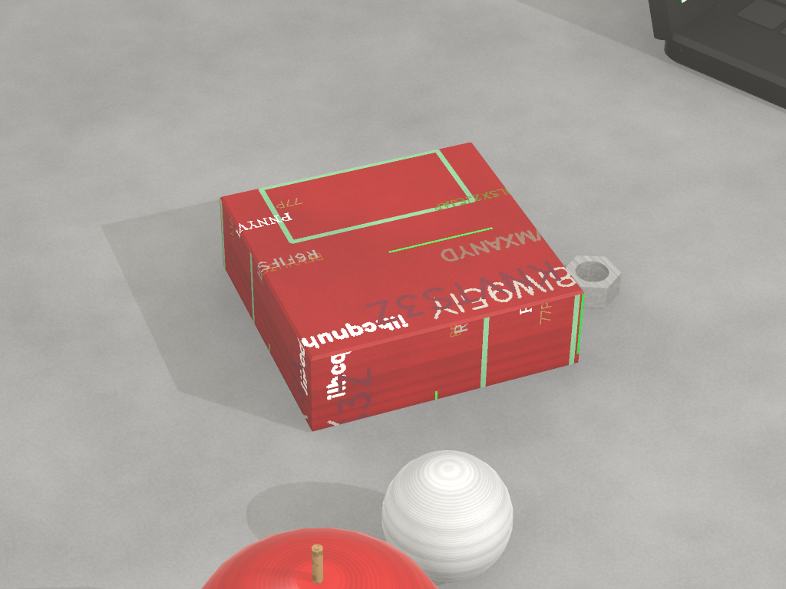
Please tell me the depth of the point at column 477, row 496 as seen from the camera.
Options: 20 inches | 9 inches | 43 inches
20 inches

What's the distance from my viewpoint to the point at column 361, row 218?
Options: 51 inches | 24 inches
24 inches

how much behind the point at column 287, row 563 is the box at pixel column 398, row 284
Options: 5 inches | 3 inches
5 inches

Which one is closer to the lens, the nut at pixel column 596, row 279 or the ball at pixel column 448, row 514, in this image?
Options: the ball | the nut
the ball

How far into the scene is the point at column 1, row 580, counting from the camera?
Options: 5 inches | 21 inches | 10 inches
21 inches

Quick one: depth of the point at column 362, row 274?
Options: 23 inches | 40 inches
23 inches

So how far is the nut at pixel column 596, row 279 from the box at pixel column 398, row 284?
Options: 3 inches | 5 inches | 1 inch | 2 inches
3 inches

